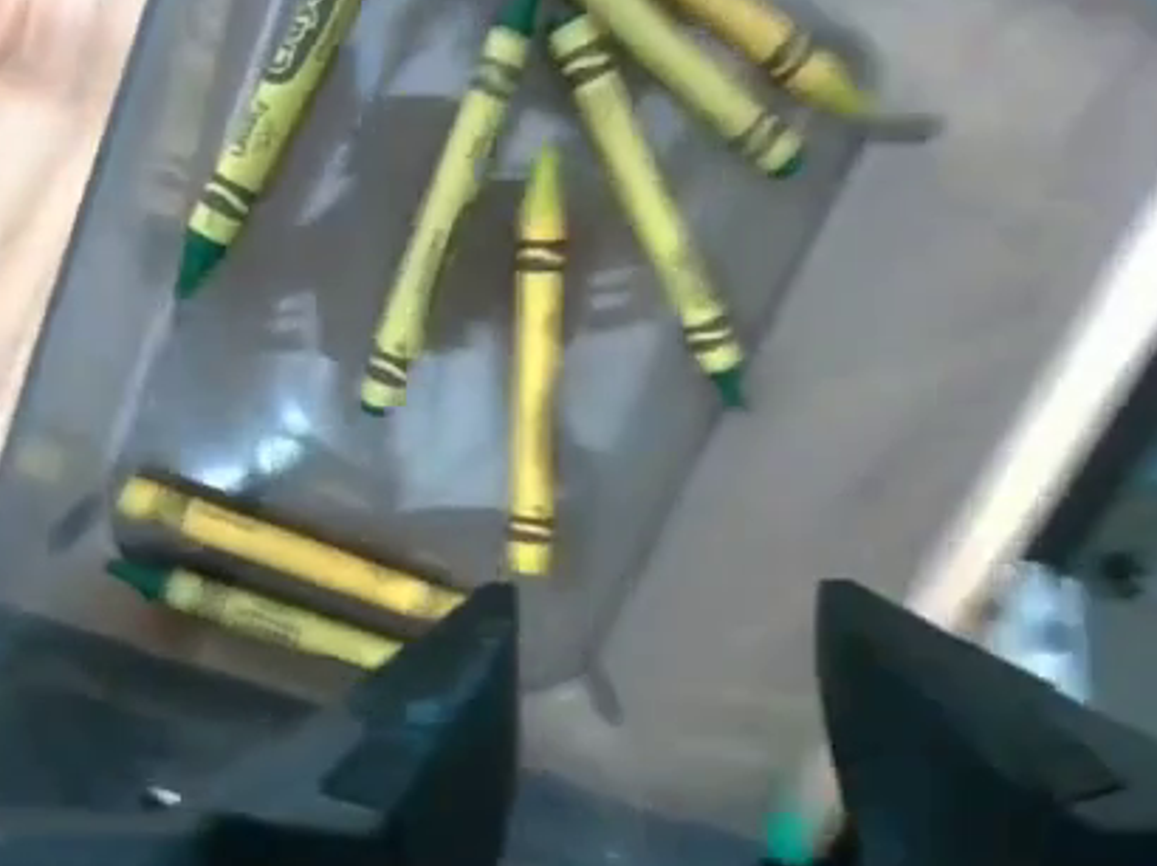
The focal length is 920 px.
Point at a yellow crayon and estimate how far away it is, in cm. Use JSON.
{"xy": [577, 40], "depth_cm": 17.9}
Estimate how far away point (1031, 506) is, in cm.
24.7
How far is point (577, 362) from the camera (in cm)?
20.7
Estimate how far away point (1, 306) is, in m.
0.185
